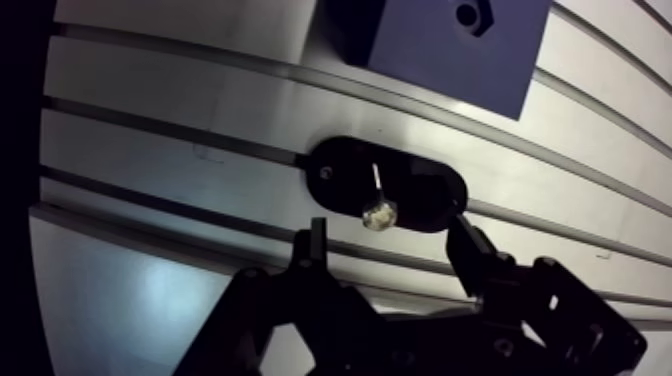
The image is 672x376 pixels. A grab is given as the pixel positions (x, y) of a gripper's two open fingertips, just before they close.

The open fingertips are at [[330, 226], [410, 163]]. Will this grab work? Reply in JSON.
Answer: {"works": true}

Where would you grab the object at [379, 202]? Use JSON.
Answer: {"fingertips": [[338, 211], [401, 178]]}

